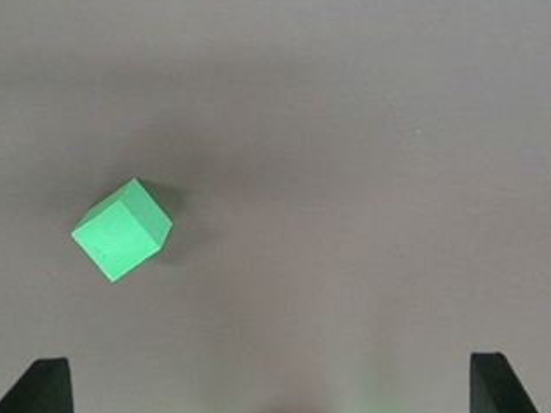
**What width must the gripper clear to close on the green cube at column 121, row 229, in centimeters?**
Approximately 8.1 cm.

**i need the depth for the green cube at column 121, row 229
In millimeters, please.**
Approximately 623 mm.

